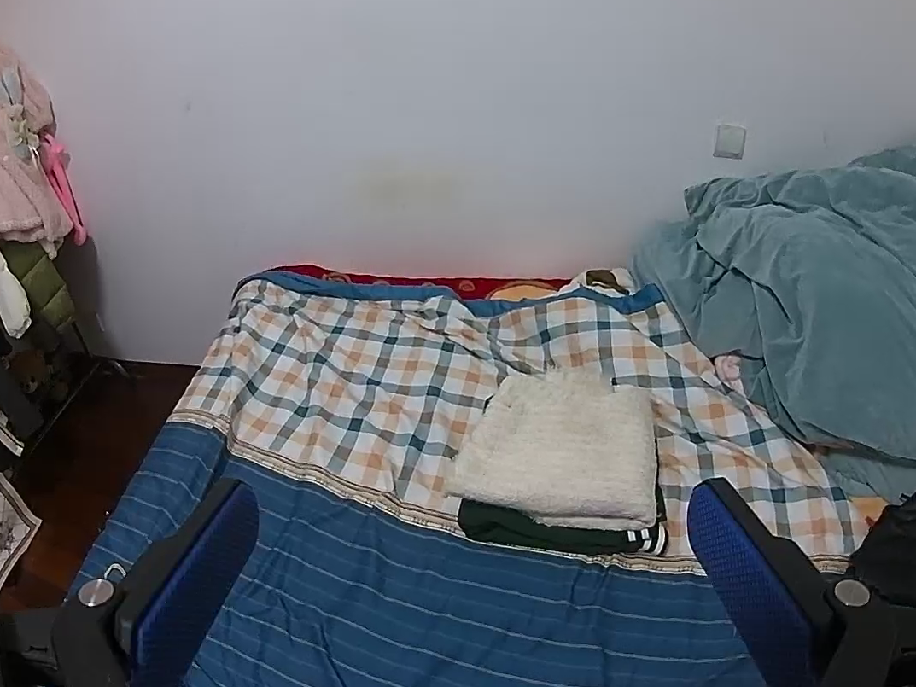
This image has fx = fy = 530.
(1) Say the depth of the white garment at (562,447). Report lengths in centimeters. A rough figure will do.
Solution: Around 79 centimeters.
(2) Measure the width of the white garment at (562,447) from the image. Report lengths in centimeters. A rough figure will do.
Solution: Around 30 centimeters.
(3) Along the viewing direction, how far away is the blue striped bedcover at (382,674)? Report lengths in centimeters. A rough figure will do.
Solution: Around 59 centimeters.
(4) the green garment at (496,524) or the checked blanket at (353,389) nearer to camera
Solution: The green garment.
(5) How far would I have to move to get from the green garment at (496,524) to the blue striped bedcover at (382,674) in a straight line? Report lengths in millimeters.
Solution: Around 283 millimeters.
